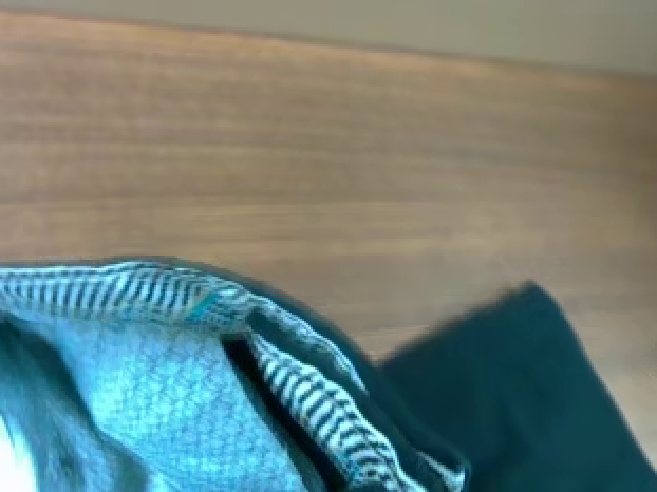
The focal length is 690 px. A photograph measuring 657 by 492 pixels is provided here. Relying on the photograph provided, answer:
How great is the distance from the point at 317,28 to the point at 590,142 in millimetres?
246

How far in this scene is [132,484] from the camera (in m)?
0.318

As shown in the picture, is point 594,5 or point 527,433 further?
point 594,5

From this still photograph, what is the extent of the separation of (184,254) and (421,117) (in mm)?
214

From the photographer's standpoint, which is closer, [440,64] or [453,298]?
[453,298]

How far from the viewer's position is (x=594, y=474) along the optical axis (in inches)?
15.92

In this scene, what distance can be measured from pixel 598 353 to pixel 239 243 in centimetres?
25.8

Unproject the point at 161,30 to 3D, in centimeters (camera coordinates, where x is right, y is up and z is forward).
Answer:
(-10.6, 13.9, 47.9)

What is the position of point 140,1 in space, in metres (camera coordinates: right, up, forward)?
(-0.115, 0.152, 0.461)

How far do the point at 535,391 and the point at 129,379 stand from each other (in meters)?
0.248

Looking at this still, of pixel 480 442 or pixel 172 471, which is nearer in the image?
pixel 172 471

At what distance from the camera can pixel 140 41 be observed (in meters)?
0.471

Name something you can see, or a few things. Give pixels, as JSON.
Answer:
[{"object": "grey-lined waistband", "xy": [326, 414]}]

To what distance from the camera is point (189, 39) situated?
48.4cm

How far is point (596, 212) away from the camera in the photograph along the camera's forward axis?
531 millimetres

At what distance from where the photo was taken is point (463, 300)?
447 mm

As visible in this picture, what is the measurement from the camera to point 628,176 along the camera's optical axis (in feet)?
1.857

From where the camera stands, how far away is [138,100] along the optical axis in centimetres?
44.8
